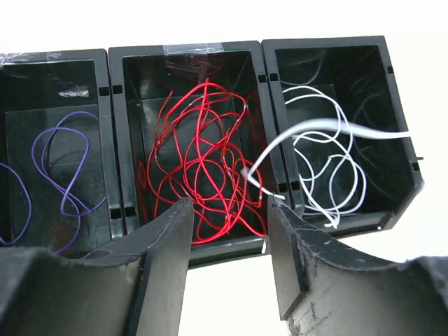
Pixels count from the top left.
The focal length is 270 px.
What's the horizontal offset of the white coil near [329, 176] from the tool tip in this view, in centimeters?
Something like 10.8 cm right.
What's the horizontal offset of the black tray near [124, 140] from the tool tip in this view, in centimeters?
Something like 7.5 cm left.
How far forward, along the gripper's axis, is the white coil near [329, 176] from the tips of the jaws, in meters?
Still 0.103 m.
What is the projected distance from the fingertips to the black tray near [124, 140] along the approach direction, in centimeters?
The black tray near [124, 140]: 5.7 cm.
